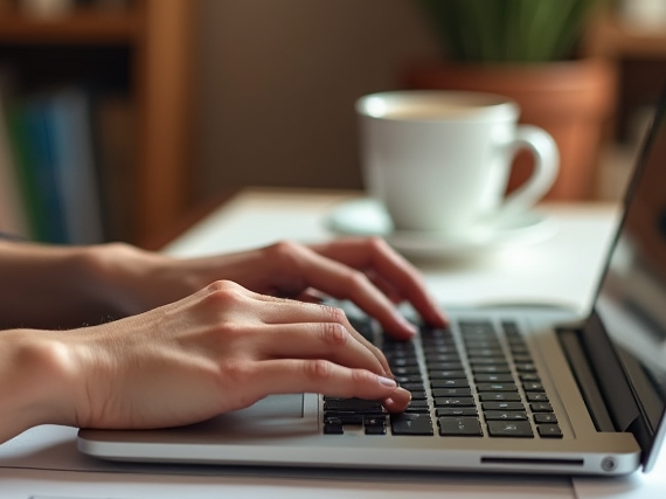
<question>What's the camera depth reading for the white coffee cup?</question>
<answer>43.3 in</answer>
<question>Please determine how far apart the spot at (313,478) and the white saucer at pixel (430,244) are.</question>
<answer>12.7 in</answer>
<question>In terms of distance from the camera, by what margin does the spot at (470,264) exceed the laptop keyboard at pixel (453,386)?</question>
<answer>10.0 in</answer>
